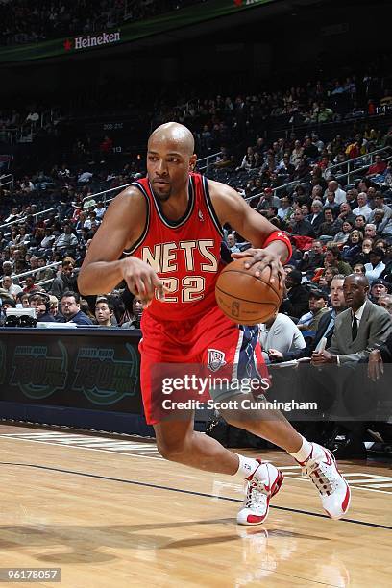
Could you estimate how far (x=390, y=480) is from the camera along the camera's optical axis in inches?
247

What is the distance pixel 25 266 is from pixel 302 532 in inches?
591

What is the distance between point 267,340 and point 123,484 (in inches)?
101

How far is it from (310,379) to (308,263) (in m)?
4.55

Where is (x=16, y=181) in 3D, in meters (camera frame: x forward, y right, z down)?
(27.91, -5.70, -3.59)

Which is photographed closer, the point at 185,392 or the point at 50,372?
the point at 185,392

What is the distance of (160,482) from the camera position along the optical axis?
6172 millimetres

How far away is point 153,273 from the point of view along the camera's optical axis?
3236 mm

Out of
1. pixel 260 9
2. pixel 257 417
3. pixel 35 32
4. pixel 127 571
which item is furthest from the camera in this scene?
pixel 35 32

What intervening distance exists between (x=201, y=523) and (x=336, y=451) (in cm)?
306

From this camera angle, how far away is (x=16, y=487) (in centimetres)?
576

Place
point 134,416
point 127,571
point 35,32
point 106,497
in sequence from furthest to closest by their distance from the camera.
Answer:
1. point 35,32
2. point 134,416
3. point 106,497
4. point 127,571

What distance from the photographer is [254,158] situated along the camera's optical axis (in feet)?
64.7

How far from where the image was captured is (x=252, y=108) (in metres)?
23.0

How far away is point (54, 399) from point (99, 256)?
6512mm

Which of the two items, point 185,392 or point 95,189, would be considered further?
point 95,189

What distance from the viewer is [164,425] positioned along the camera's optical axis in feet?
14.0

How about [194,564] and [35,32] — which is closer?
[194,564]

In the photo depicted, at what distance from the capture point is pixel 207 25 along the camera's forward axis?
25.4 m

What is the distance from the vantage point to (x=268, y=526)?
448cm

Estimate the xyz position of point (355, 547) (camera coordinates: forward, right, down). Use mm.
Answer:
(3953, 717, 1141)

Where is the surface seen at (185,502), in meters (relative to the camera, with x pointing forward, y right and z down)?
(5.31, -0.06, 1.26)

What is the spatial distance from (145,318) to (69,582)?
61.5 inches
